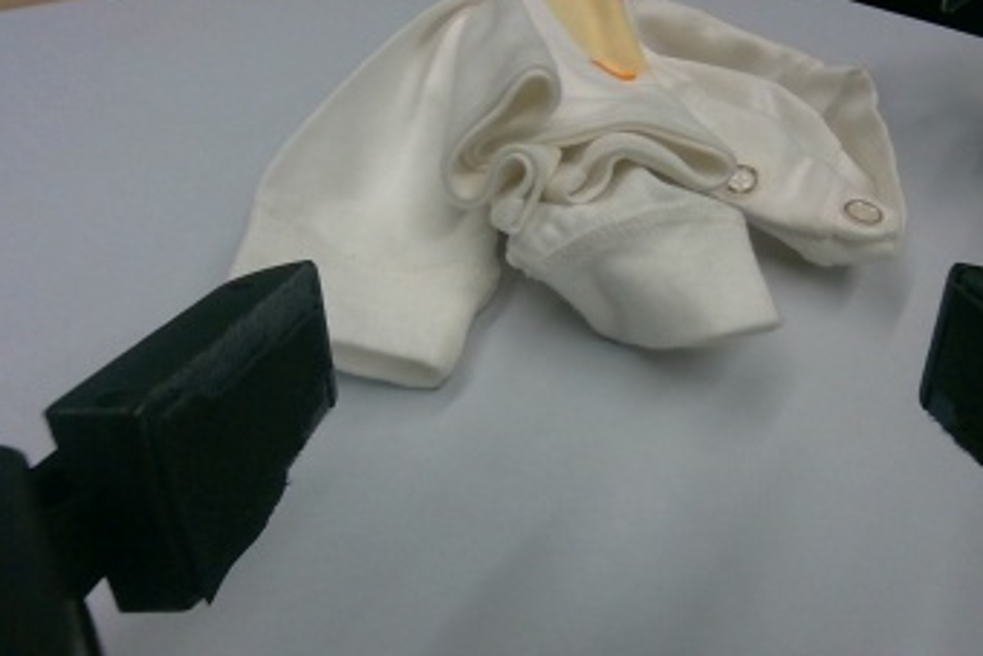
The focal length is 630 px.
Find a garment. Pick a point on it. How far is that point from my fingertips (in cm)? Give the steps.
Where the fingertips would meet: at (637, 320), depth ~ 11.2 cm
Garment: at (565, 119), depth ~ 18.2 cm
Ahead = object depth - fingertip depth = 18.2 - 11.2 = 7.0 cm
Right of the fingertips ~ -1.5 cm
Down from the fingertips ~ -5.7 cm
Straight-line distance = sqrt(ahead**2 + right**2 + down**2) = sqrt(7.0**2 + (-1.5)**2 + (-5.7)**2) = 9.2 cm
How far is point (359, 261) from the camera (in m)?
0.196
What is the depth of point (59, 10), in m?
0.308
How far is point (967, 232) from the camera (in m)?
0.256
